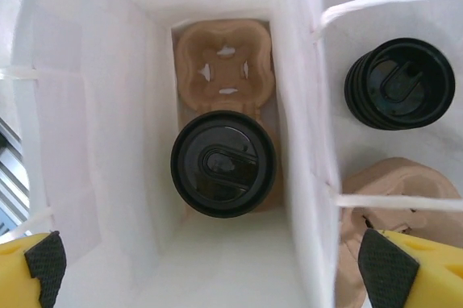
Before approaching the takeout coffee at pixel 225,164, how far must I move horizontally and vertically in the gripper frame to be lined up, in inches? Right: 0.5 inches, down: 2.6 inches
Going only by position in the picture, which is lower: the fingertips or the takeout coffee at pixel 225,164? The fingertips
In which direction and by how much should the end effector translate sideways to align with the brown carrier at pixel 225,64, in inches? Right: 0.8 inches
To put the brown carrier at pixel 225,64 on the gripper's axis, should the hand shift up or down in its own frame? Down
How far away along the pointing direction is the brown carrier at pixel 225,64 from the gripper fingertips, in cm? ~31.2 centimeters
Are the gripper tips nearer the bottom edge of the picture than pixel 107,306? No
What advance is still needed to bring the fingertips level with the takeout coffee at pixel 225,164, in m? ~0.149 meters
